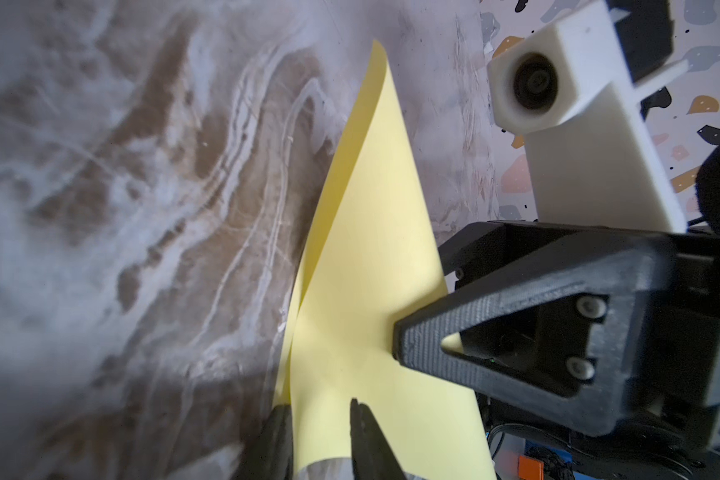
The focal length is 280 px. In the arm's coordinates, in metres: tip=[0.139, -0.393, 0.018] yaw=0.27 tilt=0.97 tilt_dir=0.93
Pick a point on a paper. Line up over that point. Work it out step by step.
Paper: at (363, 259)
Where the gripper would land: (303, 410)
Gap right in the picture ~ 0.011 m
Gap up in the picture ~ 0.050 m
Picture right, in the arm's axes = (cos(yaw), sin(yaw)) = (cos(0.27), sin(0.27)) = (0.964, 0.267)
Picture up, in the arm's axes = (-sin(yaw), cos(yaw)) = (-0.267, 0.964)
Move = gap right * picture right + gap up * picture up = 0.011 * (0.964, 0.267) + 0.050 * (-0.267, 0.964) = (-0.003, 0.051) m
Goal = tip + move = (0.139, -0.393) + (-0.003, 0.051) = (0.136, -0.342) m
Distance to move = sqrt((-0.003)**2 + 0.051**2) = 0.051 m
Lined up before moving (within 0.02 m)? 0.051 >= 0.02, so no
